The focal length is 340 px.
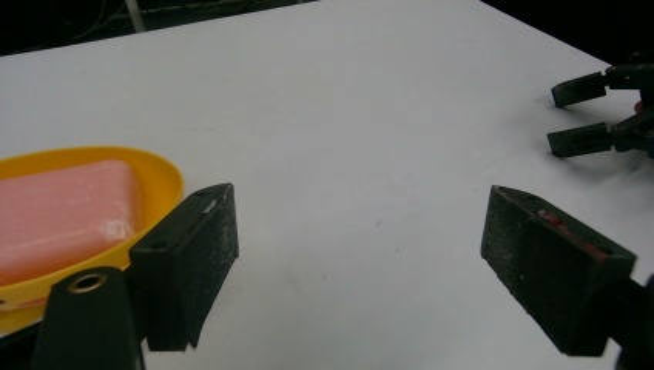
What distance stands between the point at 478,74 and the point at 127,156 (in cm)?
34.6

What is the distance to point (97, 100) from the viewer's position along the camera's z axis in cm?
28.2

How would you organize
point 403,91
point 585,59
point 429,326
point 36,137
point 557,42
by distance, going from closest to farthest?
point 429,326 < point 36,137 < point 403,91 < point 585,59 < point 557,42

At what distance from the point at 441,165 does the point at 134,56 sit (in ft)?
1.016

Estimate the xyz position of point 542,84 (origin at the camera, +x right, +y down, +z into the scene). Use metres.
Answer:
(0.236, -0.111, 0.364)

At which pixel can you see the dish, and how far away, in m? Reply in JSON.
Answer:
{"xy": [165, 181], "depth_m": 0.179}

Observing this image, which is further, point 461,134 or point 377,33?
point 377,33

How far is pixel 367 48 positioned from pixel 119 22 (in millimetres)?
1556

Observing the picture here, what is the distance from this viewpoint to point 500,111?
0.324 m

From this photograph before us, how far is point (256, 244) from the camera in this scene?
20.9cm

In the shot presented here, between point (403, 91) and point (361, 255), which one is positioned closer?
point (361, 255)

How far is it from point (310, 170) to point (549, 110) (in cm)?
25.7

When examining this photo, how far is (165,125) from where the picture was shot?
270 mm

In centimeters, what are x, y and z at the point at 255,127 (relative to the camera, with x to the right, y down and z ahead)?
(-6.0, -4.8, 27.8)

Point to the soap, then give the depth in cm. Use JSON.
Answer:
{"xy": [65, 211], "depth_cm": 15.0}

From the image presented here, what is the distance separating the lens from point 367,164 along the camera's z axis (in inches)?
10.34

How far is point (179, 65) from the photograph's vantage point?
32.5 cm

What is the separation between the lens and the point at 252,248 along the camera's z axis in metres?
0.207

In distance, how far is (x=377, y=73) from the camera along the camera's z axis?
0.347 meters
